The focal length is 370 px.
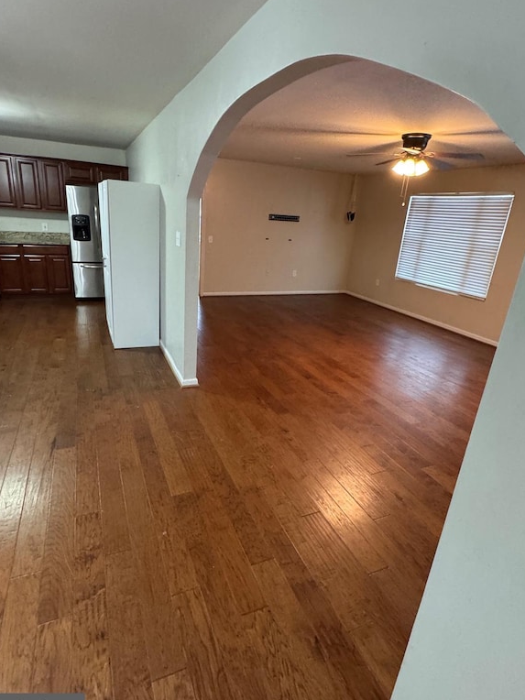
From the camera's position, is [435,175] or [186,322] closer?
[186,322]

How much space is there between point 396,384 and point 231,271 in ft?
14.0

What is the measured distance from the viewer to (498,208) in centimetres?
519

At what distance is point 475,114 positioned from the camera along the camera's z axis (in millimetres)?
2912

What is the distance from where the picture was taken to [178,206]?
3.14m

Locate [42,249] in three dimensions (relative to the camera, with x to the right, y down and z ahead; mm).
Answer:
(-3355, -1532, 5579)

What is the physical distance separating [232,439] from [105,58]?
2662mm

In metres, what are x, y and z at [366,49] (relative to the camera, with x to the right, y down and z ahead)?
(0.28, -0.82, 1.01)

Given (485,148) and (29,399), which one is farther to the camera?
(485,148)

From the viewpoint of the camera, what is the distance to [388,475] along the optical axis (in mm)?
2411

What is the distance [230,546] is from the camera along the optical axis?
5.88 feet

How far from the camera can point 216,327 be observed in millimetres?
5173

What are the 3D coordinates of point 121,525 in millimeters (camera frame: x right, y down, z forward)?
(-702, 869, 1851)

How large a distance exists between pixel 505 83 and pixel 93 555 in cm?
210

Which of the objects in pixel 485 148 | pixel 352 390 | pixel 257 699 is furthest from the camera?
pixel 485 148

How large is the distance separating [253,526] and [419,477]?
1151mm

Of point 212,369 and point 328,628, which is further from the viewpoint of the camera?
point 212,369

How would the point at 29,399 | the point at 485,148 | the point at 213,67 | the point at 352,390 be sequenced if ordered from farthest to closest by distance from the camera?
the point at 485,148
the point at 352,390
the point at 29,399
the point at 213,67

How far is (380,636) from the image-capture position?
149 cm

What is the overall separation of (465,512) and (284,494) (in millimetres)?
1418

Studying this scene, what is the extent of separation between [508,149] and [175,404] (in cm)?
443

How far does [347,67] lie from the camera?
7.29 ft

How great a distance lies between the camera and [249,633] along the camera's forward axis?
4.71 ft
